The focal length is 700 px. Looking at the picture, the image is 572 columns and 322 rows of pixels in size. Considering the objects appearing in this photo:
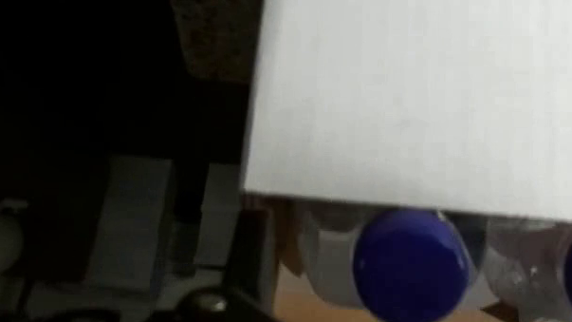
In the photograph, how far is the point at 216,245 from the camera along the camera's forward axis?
330.9 cm

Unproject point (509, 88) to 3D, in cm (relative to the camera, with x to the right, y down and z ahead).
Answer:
(6.7, -2.2, 20.5)

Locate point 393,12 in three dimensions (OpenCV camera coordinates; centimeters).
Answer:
(3.4, -4.6, 21.6)

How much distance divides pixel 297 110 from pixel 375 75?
1.03 inches

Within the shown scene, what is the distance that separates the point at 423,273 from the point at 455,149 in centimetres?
3.9

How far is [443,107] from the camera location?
0.203m

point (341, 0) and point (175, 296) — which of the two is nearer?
point (341, 0)

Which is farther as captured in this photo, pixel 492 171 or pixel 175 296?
pixel 175 296

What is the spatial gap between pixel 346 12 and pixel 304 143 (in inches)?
1.84

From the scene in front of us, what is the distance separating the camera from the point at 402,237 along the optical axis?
181mm

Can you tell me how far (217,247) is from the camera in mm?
3306

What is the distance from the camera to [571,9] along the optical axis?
216 mm

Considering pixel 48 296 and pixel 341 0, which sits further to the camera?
pixel 48 296

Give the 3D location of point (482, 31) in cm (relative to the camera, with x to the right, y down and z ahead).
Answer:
(6.1, -4.0, 21.3)

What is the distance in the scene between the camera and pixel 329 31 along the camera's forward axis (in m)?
0.214

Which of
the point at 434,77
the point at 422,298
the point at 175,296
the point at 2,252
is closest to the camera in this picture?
the point at 422,298

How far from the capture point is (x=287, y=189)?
193 mm

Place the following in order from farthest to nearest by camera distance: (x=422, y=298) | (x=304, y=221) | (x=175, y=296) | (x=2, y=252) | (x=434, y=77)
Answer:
(x=175, y=296)
(x=2, y=252)
(x=304, y=221)
(x=434, y=77)
(x=422, y=298)

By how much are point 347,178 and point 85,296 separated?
3.496 metres

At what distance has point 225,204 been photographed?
10.981ft

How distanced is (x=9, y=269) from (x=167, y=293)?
0.754 m

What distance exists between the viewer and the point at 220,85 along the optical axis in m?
2.511

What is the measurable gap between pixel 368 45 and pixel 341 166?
4.1 cm
